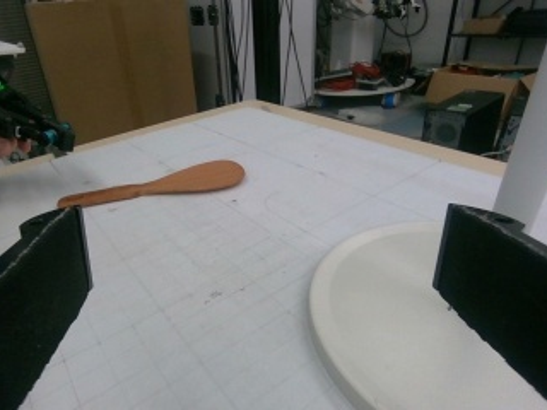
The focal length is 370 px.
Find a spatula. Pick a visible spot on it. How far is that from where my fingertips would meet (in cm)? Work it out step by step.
Where the fingertips would meet: at (251, 226), depth ~ 11.2 cm
Spatula: at (176, 181), depth ~ 45.2 cm
Ahead = object depth - fingertip depth = 45.2 - 11.2 = 34.0 cm
Right of the fingertips ~ -6.4 cm
Down from the fingertips ~ -3.4 cm
Total distance = sqrt(ahead**2 + right**2 + down**2) = sqrt(34.0**2 + (-6.4)**2 + (-3.4)**2) = 34.8 cm
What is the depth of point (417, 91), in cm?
331.1
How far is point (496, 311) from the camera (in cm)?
7.5
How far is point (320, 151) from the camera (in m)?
0.51
